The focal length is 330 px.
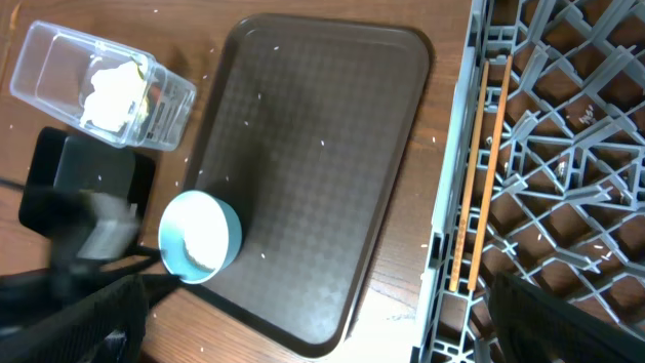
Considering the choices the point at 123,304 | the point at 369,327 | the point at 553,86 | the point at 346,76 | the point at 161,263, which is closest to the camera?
the point at 123,304

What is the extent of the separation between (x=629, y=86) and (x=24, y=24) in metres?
1.083

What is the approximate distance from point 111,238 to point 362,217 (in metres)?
0.255

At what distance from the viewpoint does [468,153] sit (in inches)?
13.39

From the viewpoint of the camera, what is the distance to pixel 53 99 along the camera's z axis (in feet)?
1.949

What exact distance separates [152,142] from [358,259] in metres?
0.334

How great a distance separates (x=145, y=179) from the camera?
1.715 feet

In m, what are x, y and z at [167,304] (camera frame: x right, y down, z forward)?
(-0.234, 0.185, 0.500)

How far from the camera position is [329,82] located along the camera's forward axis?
0.433 meters

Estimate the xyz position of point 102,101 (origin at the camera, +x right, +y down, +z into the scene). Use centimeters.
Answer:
(-34.1, -12.5, 50.9)

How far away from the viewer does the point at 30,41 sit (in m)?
0.550

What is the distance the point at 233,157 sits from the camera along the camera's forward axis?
47.8 cm

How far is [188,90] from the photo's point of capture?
19.67 inches

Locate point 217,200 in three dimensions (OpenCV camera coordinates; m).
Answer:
(-0.137, 0.025, 0.438)

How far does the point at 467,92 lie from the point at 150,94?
39.1 centimetres

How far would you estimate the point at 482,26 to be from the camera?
12.00 inches

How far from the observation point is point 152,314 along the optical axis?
0.509 meters

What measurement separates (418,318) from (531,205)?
0.165 meters

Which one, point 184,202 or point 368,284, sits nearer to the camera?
point 368,284

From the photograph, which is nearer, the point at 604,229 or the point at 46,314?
the point at 46,314

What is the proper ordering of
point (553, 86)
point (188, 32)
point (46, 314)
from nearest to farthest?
point (46, 314), point (553, 86), point (188, 32)

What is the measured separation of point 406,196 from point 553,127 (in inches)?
6.26
